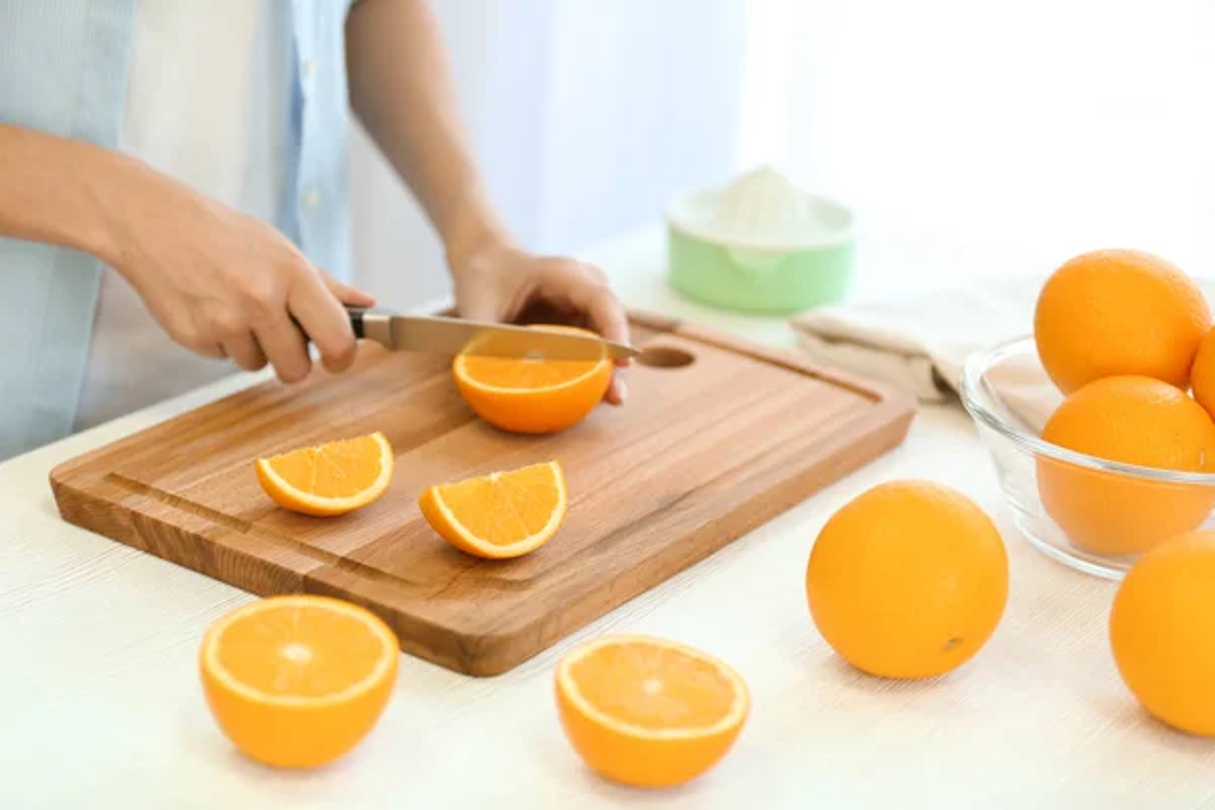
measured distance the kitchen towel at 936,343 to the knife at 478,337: 0.8 feet
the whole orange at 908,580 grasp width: 0.3 feet
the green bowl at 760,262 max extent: 0.4 feet
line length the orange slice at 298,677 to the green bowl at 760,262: 1.8 feet
